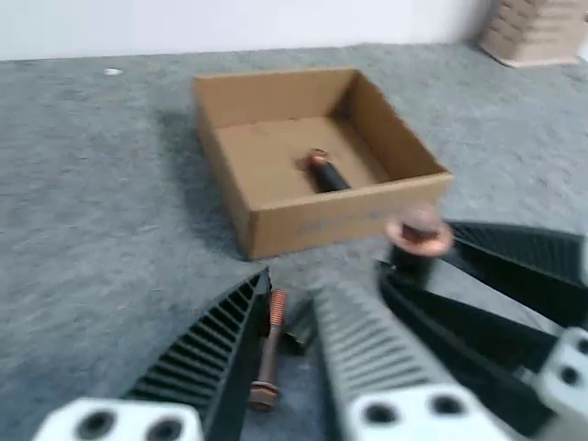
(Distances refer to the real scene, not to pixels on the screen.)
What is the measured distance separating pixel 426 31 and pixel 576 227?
0.333 metres

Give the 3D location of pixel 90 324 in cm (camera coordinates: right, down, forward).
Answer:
(-11.5, 5.9, 23.5)

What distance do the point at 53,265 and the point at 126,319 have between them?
61 mm

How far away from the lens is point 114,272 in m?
0.260

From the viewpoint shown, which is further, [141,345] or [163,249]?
[163,249]

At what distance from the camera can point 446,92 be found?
506 mm

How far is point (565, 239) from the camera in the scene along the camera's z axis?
145 millimetres

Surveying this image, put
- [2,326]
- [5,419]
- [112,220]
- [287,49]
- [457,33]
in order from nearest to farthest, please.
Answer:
[5,419], [2,326], [112,220], [287,49], [457,33]

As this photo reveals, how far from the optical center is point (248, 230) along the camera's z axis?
0.846ft

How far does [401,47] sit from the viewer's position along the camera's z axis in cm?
57.2

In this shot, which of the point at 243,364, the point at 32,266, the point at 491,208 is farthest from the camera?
the point at 491,208

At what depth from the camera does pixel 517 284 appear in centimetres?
14.6

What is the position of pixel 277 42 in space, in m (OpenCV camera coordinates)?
(-0.020, -0.211, 0.492)

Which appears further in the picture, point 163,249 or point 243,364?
point 163,249

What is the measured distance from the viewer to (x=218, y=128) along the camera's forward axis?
14.56 inches

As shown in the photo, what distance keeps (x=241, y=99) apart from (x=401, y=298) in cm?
26.5

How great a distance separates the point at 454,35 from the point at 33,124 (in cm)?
53.8

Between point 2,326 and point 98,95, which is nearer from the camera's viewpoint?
point 2,326

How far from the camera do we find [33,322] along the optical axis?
230 mm

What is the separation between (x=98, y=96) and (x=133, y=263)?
0.639 feet

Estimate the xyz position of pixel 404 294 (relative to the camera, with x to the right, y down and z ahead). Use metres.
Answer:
(0.039, 0.026, 0.146)

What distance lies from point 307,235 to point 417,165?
11.6 centimetres

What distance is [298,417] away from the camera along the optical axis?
221 mm
